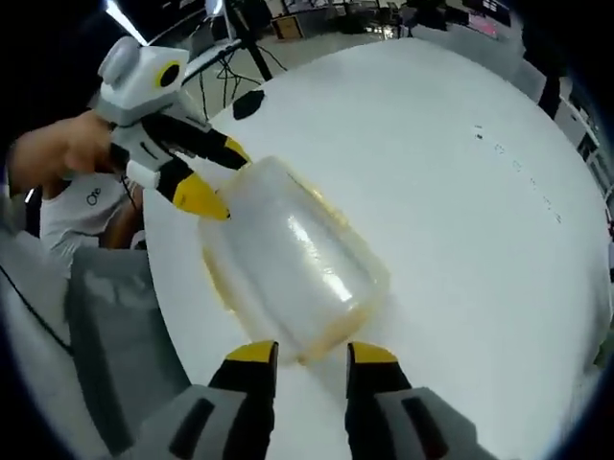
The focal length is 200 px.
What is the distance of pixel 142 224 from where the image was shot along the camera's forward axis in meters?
0.503

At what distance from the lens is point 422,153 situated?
223mm

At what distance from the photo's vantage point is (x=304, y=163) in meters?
0.264

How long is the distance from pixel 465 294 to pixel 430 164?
168mm

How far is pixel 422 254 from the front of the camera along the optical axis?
0.616 feet

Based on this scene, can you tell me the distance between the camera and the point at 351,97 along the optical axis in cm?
29.5

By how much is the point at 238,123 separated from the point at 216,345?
408 millimetres

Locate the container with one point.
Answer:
(293, 264)

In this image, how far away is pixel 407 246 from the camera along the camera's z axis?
195mm

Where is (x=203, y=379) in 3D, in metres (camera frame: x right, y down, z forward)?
(-0.141, 0.184, 0.201)

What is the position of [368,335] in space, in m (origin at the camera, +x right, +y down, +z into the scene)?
(0.060, 0.091, 0.178)

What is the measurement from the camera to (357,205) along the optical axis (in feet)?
0.734

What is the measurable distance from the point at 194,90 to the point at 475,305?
10.522 ft

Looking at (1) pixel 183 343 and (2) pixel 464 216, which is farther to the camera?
(1) pixel 183 343

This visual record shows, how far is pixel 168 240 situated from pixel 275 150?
0.788ft

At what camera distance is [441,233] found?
0.188m

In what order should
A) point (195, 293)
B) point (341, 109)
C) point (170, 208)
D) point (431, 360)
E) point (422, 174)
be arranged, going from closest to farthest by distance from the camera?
point (431, 360), point (422, 174), point (195, 293), point (341, 109), point (170, 208)

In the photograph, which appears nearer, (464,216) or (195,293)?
(464,216)
